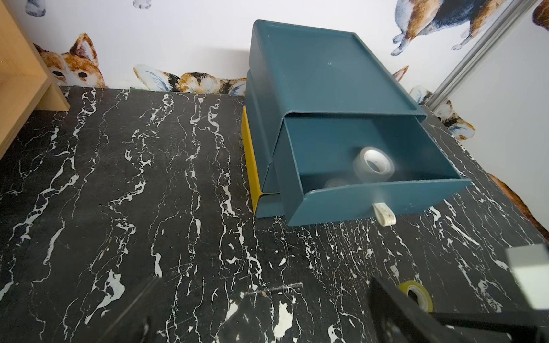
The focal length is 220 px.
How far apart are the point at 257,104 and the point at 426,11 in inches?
20.99

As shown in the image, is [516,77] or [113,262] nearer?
[113,262]

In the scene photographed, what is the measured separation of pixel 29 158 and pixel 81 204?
0.14 m

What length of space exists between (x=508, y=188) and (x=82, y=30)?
1.10 metres

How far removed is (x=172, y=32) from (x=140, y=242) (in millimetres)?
410

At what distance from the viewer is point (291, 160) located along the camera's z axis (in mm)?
208

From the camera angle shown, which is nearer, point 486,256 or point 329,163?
point 329,163

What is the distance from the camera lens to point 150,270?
1.014ft

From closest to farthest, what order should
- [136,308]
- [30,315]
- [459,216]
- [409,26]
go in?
[136,308], [30,315], [459,216], [409,26]

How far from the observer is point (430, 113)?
732 mm

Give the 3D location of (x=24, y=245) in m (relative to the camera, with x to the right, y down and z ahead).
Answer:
(-0.345, 0.096, 0.291)

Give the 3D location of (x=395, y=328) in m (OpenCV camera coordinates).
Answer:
(0.045, 0.055, 0.085)

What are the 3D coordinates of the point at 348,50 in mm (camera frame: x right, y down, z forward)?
(113, -174, 334)

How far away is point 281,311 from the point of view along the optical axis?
0.32 metres

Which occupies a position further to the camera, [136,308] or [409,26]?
[409,26]

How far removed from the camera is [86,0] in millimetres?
390

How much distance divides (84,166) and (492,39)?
1.02 metres

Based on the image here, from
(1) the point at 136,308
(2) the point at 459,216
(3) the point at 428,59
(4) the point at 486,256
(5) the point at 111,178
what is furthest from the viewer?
(3) the point at 428,59

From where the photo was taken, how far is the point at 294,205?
20.1 cm

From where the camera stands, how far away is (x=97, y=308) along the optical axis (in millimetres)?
274

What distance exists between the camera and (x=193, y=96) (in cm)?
53.8

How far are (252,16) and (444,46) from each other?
556mm

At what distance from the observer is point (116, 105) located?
46.8 centimetres
